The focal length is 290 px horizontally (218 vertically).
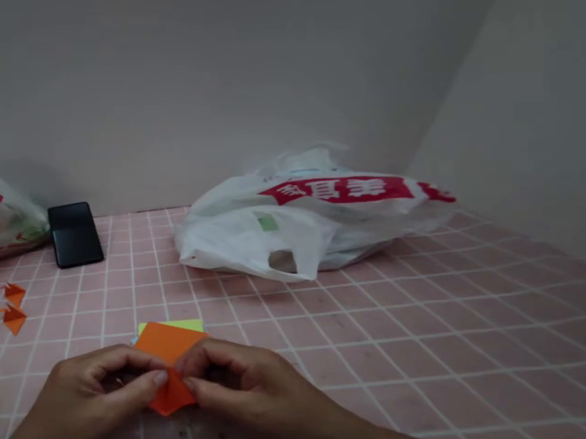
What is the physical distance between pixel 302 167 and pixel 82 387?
54.7 cm

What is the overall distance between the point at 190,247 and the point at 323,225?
185 millimetres

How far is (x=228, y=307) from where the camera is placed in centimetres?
34.2

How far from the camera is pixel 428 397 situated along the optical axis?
0.960 feet

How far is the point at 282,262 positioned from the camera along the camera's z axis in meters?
0.405

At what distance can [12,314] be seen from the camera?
9.37 inches

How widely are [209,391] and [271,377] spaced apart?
4.4cm

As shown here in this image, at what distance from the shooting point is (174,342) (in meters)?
0.262

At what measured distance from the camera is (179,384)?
0.180m

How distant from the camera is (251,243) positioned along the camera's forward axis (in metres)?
0.336

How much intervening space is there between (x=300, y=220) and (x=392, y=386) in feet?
0.733

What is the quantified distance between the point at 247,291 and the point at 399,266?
200 mm

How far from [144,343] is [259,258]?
172 mm

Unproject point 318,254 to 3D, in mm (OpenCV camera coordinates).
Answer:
(27, 50, 354)

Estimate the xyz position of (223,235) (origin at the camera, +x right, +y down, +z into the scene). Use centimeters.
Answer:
(-6.8, 2.0, 33.0)

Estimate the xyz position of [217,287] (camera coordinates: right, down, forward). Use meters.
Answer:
(-0.085, 0.114, 0.374)

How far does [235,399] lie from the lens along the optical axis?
0.172 meters

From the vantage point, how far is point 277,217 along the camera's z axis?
37.5 centimetres
